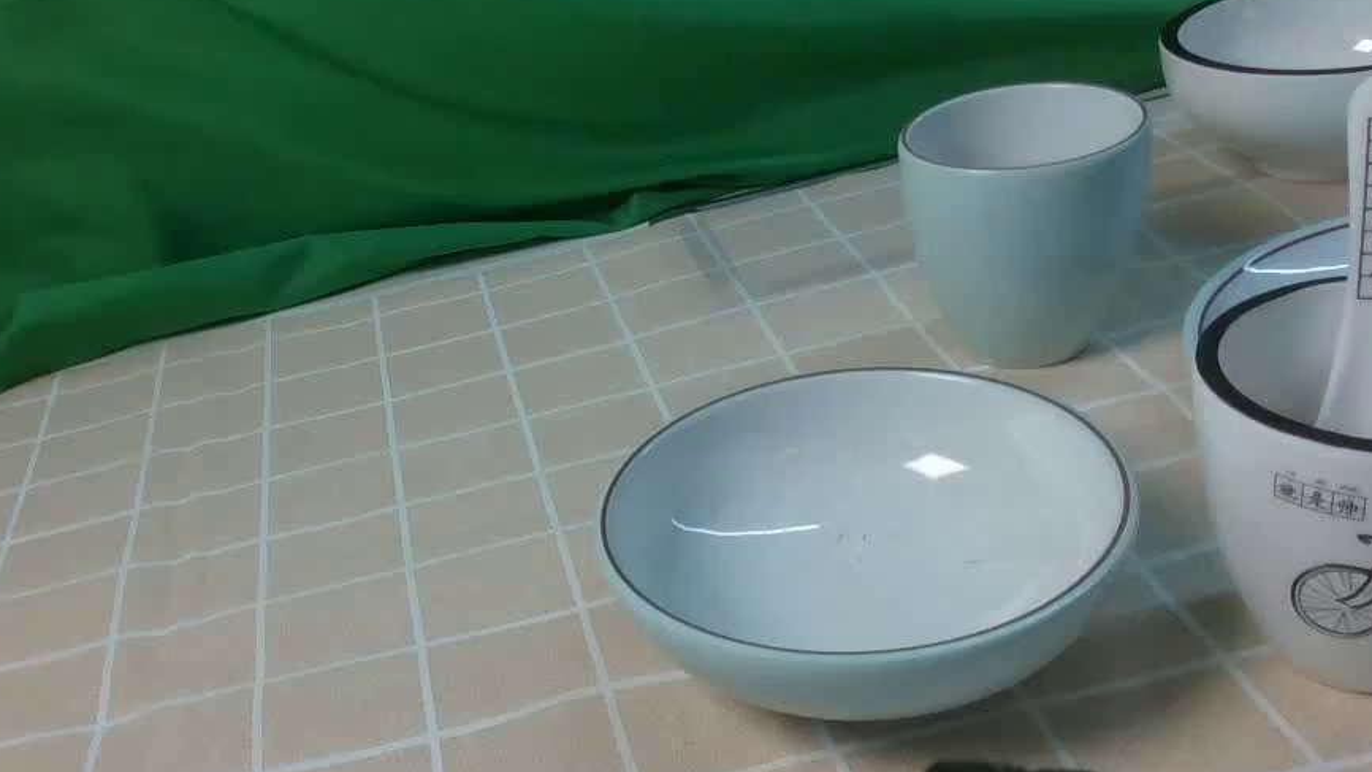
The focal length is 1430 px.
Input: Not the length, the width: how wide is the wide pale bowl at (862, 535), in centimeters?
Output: 12 centimeters
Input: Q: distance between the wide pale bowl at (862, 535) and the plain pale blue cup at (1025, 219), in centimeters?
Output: 11 centimeters
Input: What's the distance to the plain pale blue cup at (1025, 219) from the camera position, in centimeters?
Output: 43 centimeters
